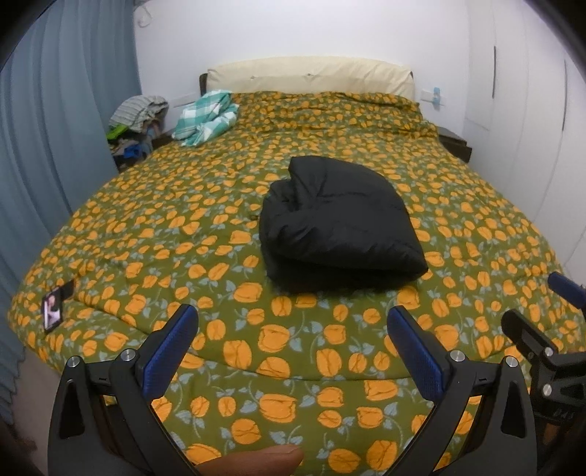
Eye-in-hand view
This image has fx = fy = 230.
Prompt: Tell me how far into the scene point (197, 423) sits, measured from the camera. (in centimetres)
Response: about 20.6 centimetres

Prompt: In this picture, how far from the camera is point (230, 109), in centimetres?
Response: about 128.1 centimetres

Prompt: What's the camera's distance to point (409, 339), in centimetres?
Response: about 8.2 centimetres

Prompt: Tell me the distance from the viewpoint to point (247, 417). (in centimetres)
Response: about 22.0 centimetres

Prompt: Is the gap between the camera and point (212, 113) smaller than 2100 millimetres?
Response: yep

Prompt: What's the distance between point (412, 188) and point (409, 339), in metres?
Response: about 0.692 metres

